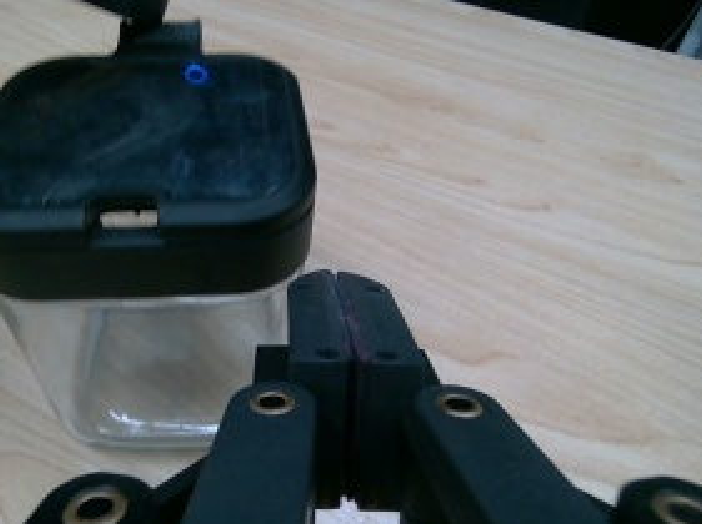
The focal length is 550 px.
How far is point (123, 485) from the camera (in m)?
0.061
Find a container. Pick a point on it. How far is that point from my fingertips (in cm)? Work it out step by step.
Where the fingertips would meet: pixel (331, 330), depth: about 11.2 cm
Container: pixel (128, 188), depth: about 10.1 cm
Ahead = object depth - fingertip depth = 10.1 - 11.2 = -1.1 cm
Right of the fingertips: about -3.9 cm
Down from the fingertips: about -2.7 cm
Straight-line distance = sqrt(ahead^2 + right^2 + down^2) = sqrt((-1.1)^2 + (-3.9)^2 + (-2.7)^2) = 4.9 cm
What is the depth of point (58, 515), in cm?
5.7
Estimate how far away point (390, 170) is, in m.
0.265
